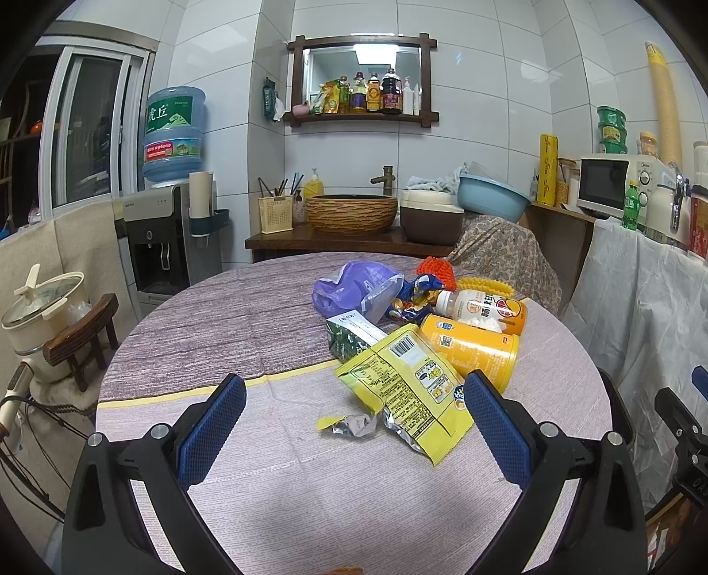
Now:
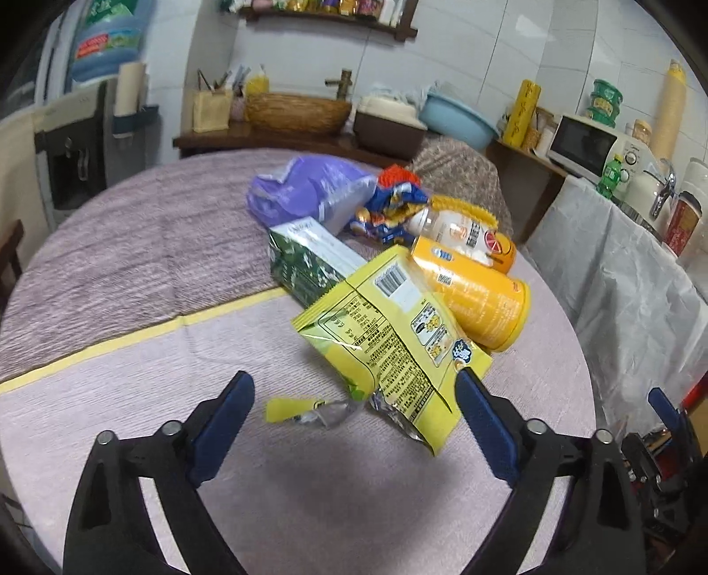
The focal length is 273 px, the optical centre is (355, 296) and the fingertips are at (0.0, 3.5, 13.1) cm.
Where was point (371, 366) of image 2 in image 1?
[384, 398]
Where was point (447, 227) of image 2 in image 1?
[464, 303]
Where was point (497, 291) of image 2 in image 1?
[488, 345]
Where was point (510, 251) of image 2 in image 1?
[521, 313]
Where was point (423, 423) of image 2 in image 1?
[424, 441]
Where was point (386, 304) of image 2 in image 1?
[397, 361]
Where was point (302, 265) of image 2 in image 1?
[347, 342]
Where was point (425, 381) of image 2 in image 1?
[427, 412]
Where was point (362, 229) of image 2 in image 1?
[398, 315]
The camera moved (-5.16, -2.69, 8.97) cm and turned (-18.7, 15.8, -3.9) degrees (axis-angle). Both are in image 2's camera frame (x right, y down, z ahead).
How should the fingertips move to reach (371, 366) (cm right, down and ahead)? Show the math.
Match in image 1: (384, 398)
Lens distortion: small
Corrected for the turn = (384, 398) rotated by (18.7, -15.8, 3.9) degrees = (304, 304)
Parallax in x = 304 − 371 = -67 px
Pixels from centre = 304 − 355 = -51 px
Depth = (focal length × move right − pixels from centre × move ahead) / parallax = (273 × (-5.16) − (-51) × 8.97) / (-67) = (-1408.68 − (-457.47)) / (-67) = -951.21 / (-67) = 14.2 cm
Right of the camera = (x − centre x) × depth / focal length = (371 − 355) × 14.2 / 273 = 0.8 cm
Down from the camera = (y − centre y) × depth / focal length = (366 − 296) × 14.2 / 273 = 3.6 cm
From the fingertips = (right, down, depth) − fingertips = (0.8, 3.6, 14.2) − (0.0, 3.5, 13.1) = (0.8, 0.1, 1.1) cm
If I closed now, would that point be between the fingertips? maybe
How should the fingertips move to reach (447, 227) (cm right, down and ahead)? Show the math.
Match in image 1: (464, 303)
Lens distortion: small
Corrected for the turn = (464, 303) rotated by (18.7, -15.8, 3.9) degrees = (388, 218)
Parallax in x = 388 − 447 = -59 px
Pixels from centre = 388 − 355 = 33 px
Depth = (focal length × move right − pixels from centre × move ahead) / parallax = (273 × (-5.16) − 33 × 8.97) / (-59) = (-1408.68 − 296.01) / (-59) = -1704.69 / (-59) = 28.9 cm
Right of the camera ≈ 10.4 cm
Down from the camera ≈ -7.9 cm
From the fingertips = (right, down, depth) − fingertips = (10.4, -7.9, 28.9) − (0.0, 3.5, 13.1) = (10.4, -11.4, 15.8) cm
If I closed now, would that point be between the fingertips? no
